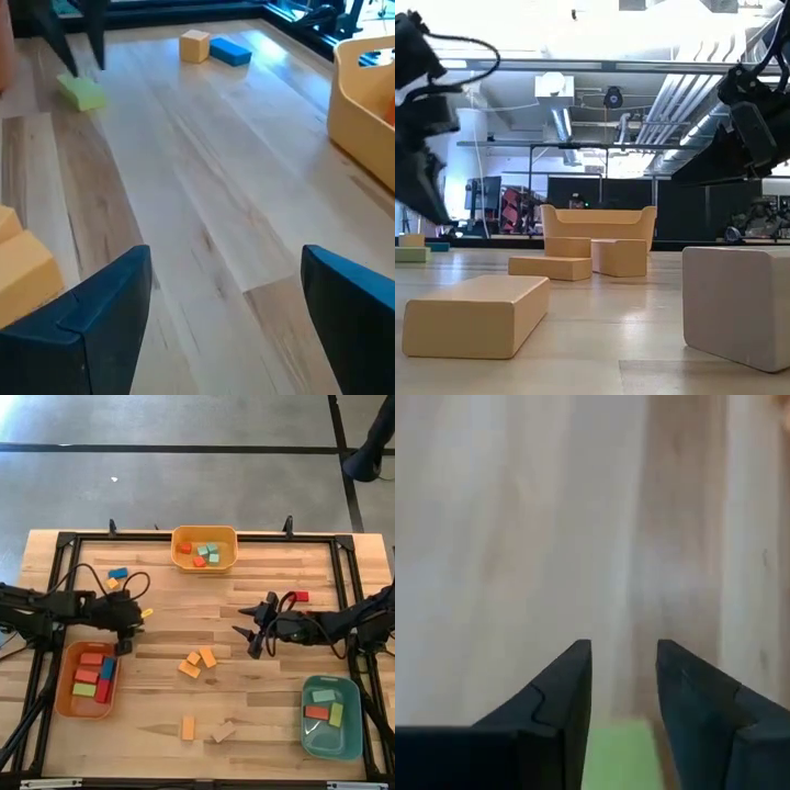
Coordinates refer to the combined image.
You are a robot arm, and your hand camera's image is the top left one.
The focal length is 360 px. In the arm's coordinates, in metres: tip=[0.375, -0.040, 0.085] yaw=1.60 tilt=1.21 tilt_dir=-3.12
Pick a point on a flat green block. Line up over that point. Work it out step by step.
Flat green block: at (82, 92)
Spot straight below the gripper: (212, 387)
Offset right in the image ≈ -0.127 m
Offset up in the image ≈ 0.277 m
Image right, in the arm's axes = (cos(yaw), sin(yaw)) = (cos(1.60), sin(1.60)) = (-0.029, 1.000)
Image up, in the arm's axes = (-sin(yaw), cos(yaw)) = (-1.000, -0.029)
Move = offset right × image right + offset up × image up = -0.127 × (-0.029, 1.000) + 0.277 × (-1.000, -0.029) = (-0.273, -0.135) m
Goal = tip + move = (0.375, -0.040) + (-0.273, -0.135) = (0.102, -0.175) m
Length of the move = √((-0.273)² + (-0.135)²) = 0.305 m
Lined up to begin with (within 0.02 m)? 0.305 ≥ 0.02, so no
